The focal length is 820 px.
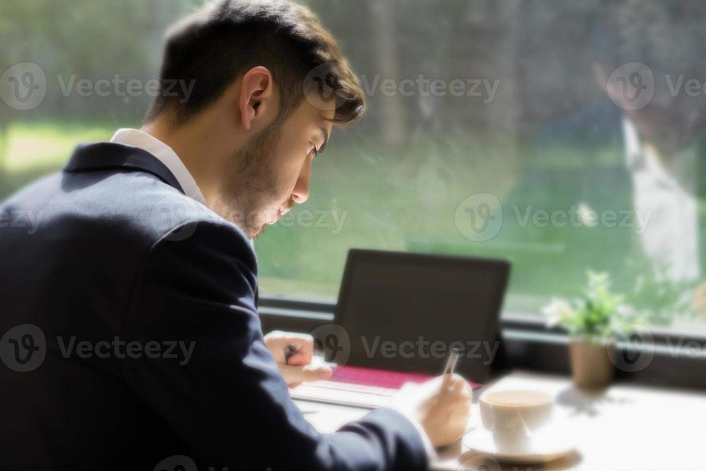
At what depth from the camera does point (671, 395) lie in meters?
1.55

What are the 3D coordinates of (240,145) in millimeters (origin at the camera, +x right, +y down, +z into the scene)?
(-146, -117, 1056)

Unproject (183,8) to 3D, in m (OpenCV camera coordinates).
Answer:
(-0.43, -0.58, 2.08)

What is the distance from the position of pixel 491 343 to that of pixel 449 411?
535mm

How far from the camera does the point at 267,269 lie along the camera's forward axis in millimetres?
2037

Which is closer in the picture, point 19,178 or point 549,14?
point 549,14

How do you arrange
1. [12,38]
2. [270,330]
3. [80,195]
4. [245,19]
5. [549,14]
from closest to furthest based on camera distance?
[80,195] < [245,19] < [549,14] < [270,330] < [12,38]

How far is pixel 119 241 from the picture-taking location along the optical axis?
83cm

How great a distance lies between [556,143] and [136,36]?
3.74 feet

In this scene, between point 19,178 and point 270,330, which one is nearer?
point 270,330

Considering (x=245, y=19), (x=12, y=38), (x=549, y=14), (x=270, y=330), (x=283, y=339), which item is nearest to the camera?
(x=245, y=19)

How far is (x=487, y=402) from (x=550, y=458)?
0.12 metres

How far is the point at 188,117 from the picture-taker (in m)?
1.06

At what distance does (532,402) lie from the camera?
47.6 inches

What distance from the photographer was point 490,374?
1640mm

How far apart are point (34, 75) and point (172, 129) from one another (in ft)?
4.83

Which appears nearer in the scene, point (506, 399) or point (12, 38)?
point (506, 399)

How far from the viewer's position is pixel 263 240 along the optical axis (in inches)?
79.9

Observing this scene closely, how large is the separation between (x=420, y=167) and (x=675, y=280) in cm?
60

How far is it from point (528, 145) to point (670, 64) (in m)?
0.32

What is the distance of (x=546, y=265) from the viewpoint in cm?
177

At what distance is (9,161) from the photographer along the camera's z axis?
2.44 metres

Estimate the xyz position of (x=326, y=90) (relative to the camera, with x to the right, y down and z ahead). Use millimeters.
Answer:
(-37, -204, 1144)
